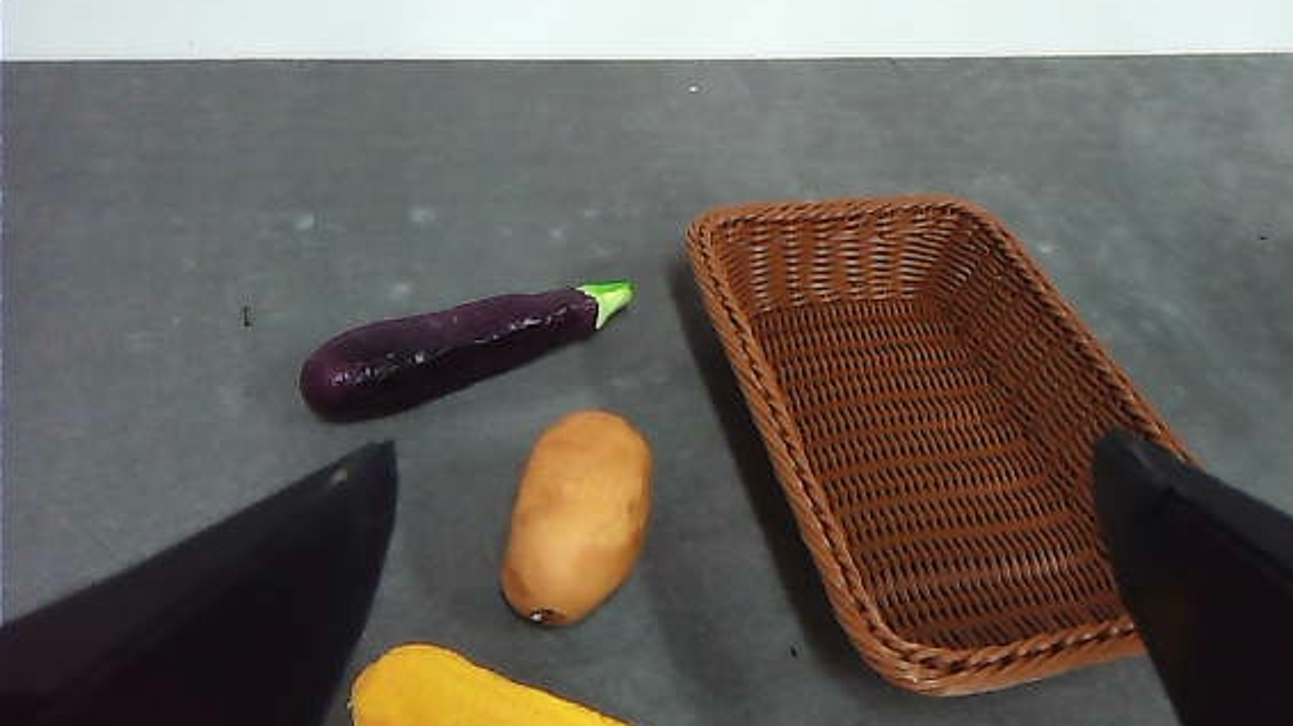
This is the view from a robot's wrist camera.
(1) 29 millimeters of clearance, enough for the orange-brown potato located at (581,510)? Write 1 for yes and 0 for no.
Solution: 0
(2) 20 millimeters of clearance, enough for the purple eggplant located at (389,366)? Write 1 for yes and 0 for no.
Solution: 0
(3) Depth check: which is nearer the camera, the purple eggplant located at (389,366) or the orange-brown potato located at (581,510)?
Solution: the orange-brown potato
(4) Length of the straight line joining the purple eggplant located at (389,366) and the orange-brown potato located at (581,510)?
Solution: 13.4 centimeters
